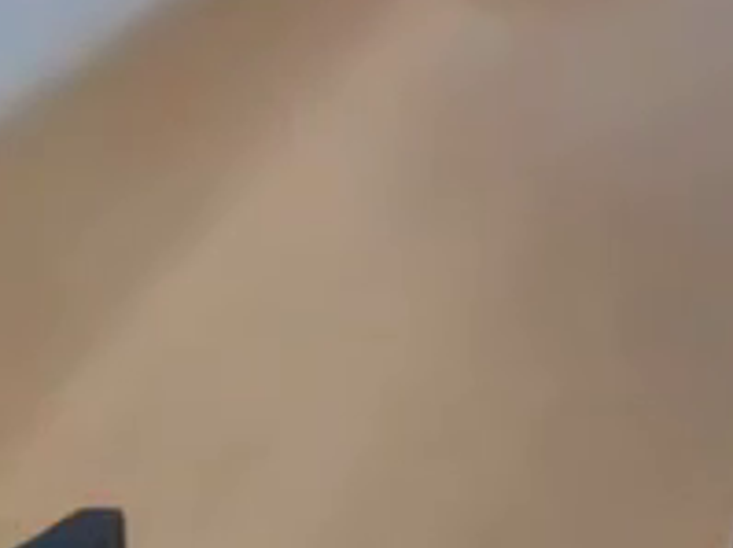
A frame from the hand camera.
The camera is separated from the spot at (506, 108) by 0.32 m.
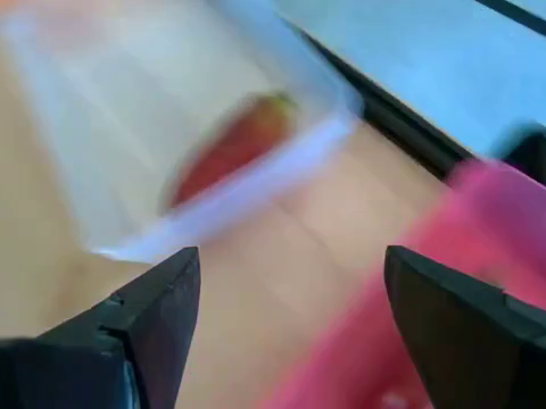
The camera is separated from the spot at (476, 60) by 0.31 m.
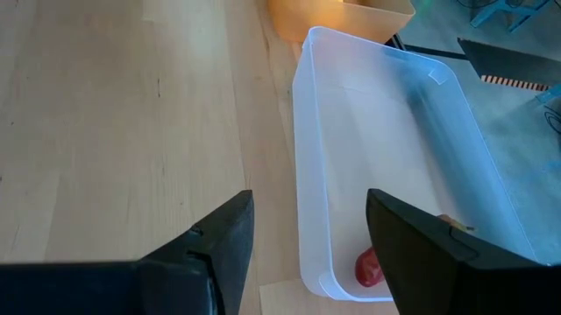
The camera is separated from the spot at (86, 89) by 0.25 m.
